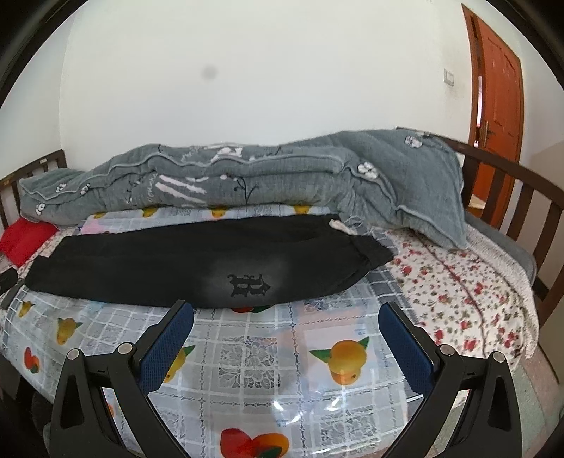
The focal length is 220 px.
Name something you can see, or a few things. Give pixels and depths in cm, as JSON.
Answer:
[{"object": "black pants", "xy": [197, 261], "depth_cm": 38.2}, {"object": "fruit-print cover", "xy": [254, 356], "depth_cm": 25.3}, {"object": "gothic letter emblem", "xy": [249, 284], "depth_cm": 34.8}]

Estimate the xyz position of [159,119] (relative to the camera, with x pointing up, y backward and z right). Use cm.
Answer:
(53.0, -72.9, -55.4)

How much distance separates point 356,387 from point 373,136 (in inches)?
29.88

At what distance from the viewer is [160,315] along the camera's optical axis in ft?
0.978

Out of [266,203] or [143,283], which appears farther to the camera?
[266,203]

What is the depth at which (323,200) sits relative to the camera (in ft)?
2.014

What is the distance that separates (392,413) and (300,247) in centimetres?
32.8

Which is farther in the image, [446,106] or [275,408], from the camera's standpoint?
[446,106]

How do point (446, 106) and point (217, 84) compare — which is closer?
point (217, 84)

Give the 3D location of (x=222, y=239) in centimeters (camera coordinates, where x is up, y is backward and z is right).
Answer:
(0.1, -49.4, -14.9)

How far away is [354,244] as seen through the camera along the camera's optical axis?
0.415 meters

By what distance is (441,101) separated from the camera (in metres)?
0.748

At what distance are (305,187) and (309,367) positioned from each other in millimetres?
463

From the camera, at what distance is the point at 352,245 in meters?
0.418

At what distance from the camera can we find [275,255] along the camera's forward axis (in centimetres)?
40.0

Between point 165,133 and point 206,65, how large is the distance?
0.350m

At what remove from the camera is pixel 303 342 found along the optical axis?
0.272 m

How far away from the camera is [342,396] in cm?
21.5
